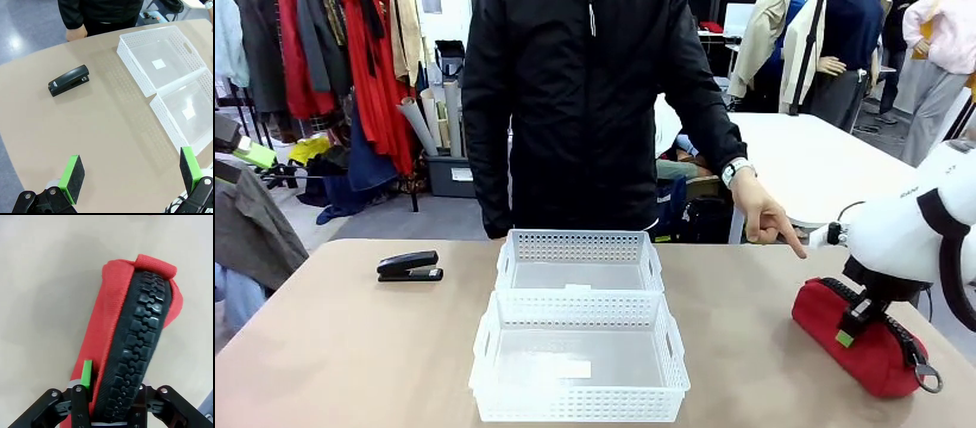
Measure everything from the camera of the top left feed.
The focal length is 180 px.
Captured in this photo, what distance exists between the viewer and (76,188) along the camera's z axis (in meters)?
0.115

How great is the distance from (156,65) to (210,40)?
0.488m

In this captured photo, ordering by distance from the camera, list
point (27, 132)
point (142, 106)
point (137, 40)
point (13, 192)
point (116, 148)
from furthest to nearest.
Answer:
point (13, 192) > point (137, 40) > point (142, 106) > point (116, 148) > point (27, 132)

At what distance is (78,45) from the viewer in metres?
0.572

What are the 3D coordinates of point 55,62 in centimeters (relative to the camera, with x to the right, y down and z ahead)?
(-16.0, -13.7, 52.6)

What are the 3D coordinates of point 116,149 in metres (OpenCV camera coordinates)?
(0.026, 0.115, 0.474)

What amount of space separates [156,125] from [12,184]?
1134mm

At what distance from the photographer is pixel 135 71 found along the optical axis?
0.539 meters

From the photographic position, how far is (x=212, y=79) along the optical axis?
0.591 m

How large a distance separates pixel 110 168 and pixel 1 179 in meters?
1.075

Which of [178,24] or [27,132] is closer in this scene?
[27,132]

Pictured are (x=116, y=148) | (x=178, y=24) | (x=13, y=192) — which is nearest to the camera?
(x=116, y=148)

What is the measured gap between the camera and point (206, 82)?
2.015 feet

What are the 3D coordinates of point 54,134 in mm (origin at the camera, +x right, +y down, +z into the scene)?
(-135, 73, 447)

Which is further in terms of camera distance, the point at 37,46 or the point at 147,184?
the point at 37,46

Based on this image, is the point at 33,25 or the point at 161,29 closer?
the point at 161,29

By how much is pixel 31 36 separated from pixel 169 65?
4.909 feet

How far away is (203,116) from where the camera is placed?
59.4 cm

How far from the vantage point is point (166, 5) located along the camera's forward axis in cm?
168.5

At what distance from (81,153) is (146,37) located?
1.504 ft

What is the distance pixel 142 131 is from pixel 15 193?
1.103 meters

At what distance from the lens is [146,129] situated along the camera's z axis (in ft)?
1.701

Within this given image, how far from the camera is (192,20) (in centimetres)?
84.3
